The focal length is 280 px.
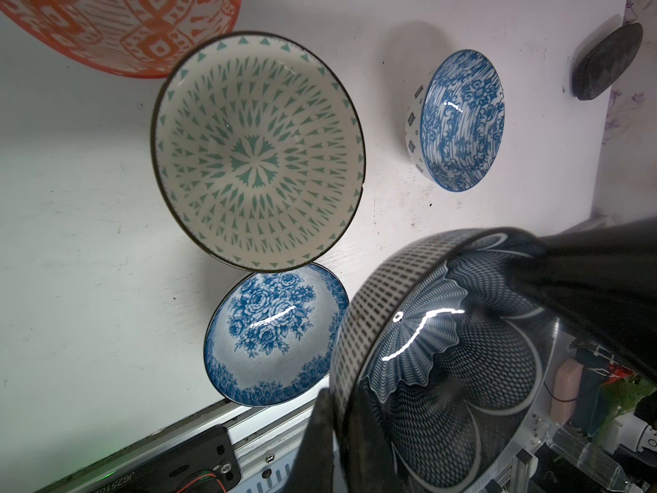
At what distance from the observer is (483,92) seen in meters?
0.272

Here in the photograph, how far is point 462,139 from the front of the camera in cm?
30.3

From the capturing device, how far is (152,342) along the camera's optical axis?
23.4 cm

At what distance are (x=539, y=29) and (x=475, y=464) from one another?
484 mm

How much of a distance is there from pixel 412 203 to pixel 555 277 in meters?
0.225

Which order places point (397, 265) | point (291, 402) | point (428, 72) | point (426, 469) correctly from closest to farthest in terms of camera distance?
point (397, 265), point (426, 469), point (428, 72), point (291, 402)

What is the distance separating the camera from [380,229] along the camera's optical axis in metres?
0.311

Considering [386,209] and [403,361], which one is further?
[386,209]

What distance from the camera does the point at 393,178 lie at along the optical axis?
30.2cm

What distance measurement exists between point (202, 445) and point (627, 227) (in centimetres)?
33.6

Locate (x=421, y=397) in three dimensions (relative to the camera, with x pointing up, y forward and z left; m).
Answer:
(-0.075, 0.145, -0.050)

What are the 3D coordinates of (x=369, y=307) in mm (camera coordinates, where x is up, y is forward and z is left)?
(-17, 85, -13)

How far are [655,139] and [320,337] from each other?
0.755 meters

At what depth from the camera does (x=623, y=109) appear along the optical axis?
53.4cm

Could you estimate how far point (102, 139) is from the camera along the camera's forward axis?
19.0cm

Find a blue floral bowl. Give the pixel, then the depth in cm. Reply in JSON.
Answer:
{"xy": [275, 337], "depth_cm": 26.9}

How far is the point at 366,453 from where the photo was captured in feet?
0.217

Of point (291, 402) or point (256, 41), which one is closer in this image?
point (256, 41)
